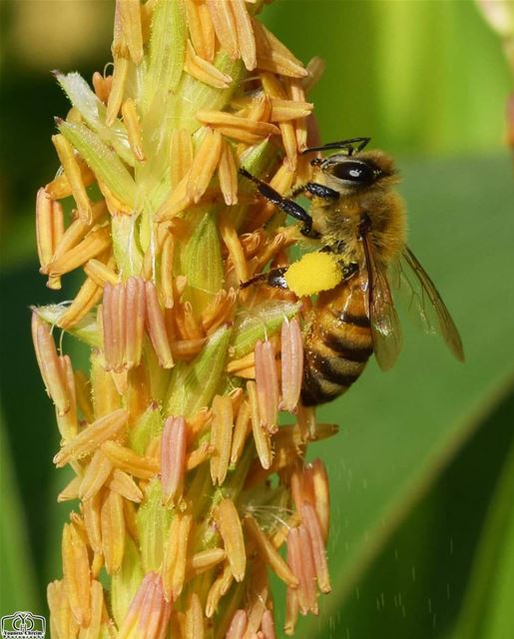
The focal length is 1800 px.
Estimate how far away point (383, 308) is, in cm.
9.6
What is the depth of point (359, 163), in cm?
9.5
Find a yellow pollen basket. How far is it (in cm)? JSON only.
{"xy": [313, 274], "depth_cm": 8.9}
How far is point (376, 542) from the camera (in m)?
0.108
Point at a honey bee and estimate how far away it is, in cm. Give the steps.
Position in the image: (353, 270)
Edge pixels: (343, 140), (359, 375)
Span in the image = √((359 − 343)² + (375 − 140)²) = 236 px
Physical span ≈ 1.3 cm
Depth = focal length × physical span ÷ span in the image = 1800 × 1.3 ÷ 236 = 9.9 cm
